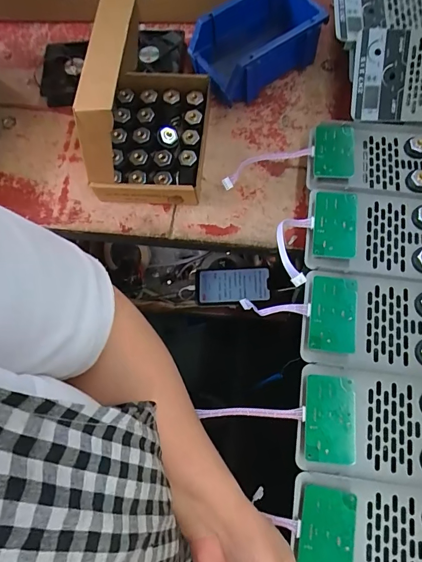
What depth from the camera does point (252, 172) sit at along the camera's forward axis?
513mm

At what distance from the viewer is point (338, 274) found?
0.41 metres

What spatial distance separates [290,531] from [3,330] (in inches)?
12.12

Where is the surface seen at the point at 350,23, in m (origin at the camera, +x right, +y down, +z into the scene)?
(0.167, -0.309, 0.465)

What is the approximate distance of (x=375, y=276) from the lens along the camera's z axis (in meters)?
0.41

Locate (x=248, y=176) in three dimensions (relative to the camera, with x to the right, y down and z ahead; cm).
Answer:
(5.0, -13.7, 51.2)

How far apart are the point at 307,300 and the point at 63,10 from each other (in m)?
0.58

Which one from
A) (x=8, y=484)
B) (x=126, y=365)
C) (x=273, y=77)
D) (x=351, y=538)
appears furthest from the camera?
(x=273, y=77)

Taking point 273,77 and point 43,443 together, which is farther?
point 273,77

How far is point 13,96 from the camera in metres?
0.60

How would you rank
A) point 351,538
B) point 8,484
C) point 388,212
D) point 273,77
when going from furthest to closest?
point 273,77 > point 388,212 > point 351,538 > point 8,484

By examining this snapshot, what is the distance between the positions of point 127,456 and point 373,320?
0.29m

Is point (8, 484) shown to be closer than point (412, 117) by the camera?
Yes

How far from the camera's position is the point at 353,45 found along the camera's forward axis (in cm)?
45.9

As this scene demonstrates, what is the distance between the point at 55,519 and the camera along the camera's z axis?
0.16 metres

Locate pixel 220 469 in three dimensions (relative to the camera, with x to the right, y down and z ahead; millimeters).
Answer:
(8, 144, 296)

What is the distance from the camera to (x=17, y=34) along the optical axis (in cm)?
67.8

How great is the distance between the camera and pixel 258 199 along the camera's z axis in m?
0.50

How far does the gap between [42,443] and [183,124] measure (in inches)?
18.20

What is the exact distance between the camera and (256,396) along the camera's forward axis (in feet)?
3.65

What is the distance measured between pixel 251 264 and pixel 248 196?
0.34 metres

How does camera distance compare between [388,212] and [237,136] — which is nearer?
[388,212]

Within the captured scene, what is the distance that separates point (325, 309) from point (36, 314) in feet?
0.92
